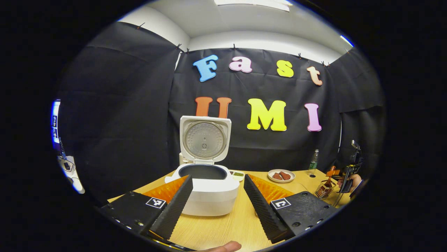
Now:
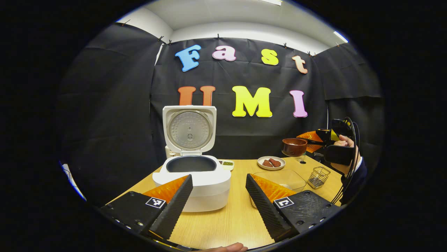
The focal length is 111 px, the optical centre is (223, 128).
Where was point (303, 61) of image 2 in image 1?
[317, 72]
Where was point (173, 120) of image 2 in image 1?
[189, 130]
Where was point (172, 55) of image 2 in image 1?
[190, 64]
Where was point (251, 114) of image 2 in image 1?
[266, 127]
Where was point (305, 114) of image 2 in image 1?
[319, 128]
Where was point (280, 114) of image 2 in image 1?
[295, 128]
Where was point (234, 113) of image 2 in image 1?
[248, 126]
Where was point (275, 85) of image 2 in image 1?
[290, 98]
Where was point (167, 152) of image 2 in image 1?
[181, 159]
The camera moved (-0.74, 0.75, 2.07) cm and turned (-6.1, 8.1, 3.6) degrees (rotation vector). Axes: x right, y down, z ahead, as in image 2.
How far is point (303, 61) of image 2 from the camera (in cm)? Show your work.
Same point in image 1: (317, 72)
Lens distortion: too large to triangulate
Depth ~ 79.6 cm
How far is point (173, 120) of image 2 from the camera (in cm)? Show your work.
Same point in image 1: (189, 130)
Lens distortion: small
Corrected for the turn = (189, 130) rotated by (6.1, -8.1, -3.6) degrees = (171, 121)
Disparity in x = 171 - 173 = -2 px, too small to triangulate
Depth ~ 41.9 cm
